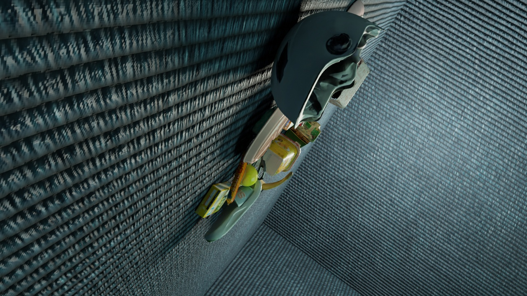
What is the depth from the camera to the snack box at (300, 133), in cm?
151.2
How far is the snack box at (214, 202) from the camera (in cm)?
103.1
